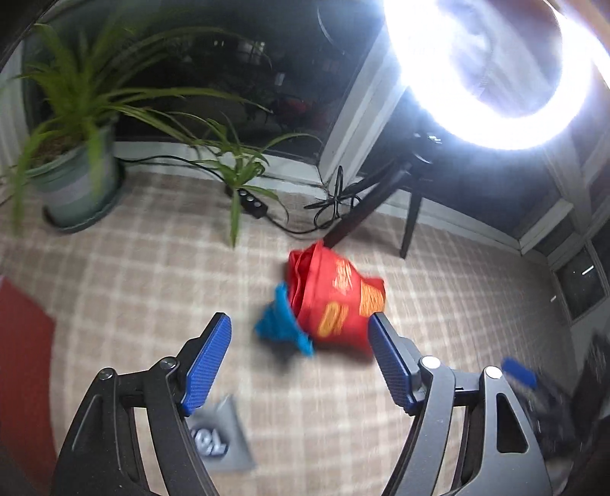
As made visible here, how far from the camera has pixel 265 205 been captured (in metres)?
0.310

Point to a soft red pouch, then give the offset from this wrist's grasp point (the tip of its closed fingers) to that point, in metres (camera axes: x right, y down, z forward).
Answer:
[336,301], offset (0.033, 0.009, 0.086)

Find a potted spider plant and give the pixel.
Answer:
(72, 168)

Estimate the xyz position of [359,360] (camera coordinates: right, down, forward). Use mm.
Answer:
(65, 117, 234)

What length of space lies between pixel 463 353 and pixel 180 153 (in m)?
0.545

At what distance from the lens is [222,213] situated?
0.293m

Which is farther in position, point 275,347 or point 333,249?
point 333,249

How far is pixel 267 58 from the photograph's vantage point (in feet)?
0.736

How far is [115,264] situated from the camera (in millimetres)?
204

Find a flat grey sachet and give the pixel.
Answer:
(219, 442)

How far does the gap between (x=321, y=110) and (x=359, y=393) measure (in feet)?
1.217

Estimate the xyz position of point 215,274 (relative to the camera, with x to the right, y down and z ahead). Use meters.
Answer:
(-0.092, 0.022, 0.242)

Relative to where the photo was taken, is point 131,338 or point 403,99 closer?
point 131,338

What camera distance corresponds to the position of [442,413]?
0.046 m

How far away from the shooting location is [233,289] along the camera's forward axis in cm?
24.0

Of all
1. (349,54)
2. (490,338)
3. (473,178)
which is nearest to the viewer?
(349,54)

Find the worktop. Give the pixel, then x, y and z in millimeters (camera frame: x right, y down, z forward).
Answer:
(133,282), at (-178, 30, 203)

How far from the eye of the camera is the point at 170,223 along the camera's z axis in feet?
0.848

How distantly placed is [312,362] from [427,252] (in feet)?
0.970

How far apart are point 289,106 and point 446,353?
0.424 metres

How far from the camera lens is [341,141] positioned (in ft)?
1.024

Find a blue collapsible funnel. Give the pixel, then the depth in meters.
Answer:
(282, 322), 0.197 meters
